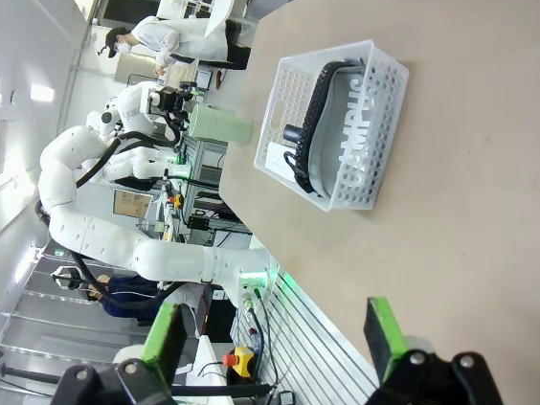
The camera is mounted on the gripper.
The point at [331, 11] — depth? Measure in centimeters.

61.4

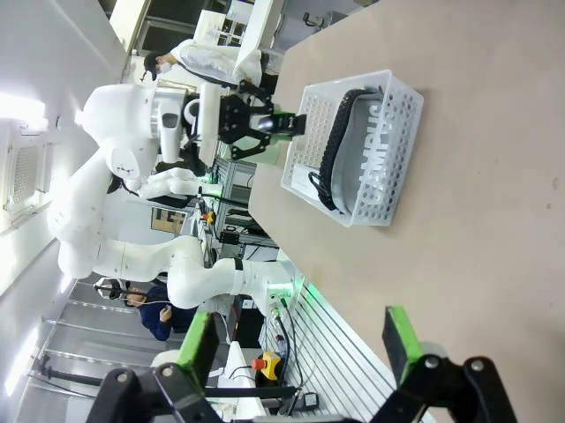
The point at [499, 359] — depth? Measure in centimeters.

24.1

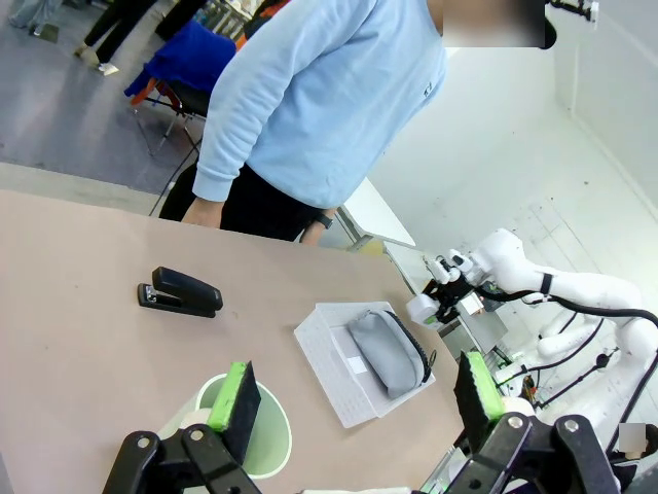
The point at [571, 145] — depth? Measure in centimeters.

279.7

